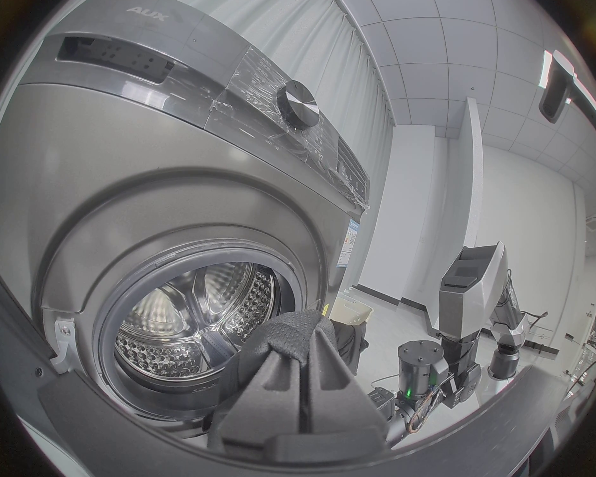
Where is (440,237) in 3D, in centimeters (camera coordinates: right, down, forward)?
(207.3, -1.7, 192.7)

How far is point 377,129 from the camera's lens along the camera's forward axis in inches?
70.26

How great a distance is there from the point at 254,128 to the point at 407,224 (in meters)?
2.593

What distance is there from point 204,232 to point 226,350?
428mm

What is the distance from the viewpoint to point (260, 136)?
147 millimetres

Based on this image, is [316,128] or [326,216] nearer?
[316,128]

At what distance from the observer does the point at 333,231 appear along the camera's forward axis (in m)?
0.308

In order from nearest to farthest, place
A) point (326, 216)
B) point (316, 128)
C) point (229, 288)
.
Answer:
point (316, 128) → point (326, 216) → point (229, 288)

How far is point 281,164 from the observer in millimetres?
178

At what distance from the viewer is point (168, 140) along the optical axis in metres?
0.093

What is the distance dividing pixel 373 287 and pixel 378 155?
189.4 centimetres

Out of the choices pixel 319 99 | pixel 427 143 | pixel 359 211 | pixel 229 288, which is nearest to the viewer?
pixel 359 211

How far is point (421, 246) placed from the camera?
206.6 centimetres

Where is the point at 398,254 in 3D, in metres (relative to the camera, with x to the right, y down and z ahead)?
(1.453, 0.226, 2.165)

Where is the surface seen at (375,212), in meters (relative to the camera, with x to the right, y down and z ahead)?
(1.116, -0.381, 2.242)

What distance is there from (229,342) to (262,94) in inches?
23.50

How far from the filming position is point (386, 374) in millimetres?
730

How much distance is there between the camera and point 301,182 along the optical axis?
209 millimetres

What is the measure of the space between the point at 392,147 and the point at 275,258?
3.140 metres

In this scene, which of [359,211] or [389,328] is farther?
[389,328]

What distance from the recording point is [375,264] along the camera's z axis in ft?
7.612

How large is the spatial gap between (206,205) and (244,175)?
0.152 feet

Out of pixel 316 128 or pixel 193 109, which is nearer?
pixel 193 109
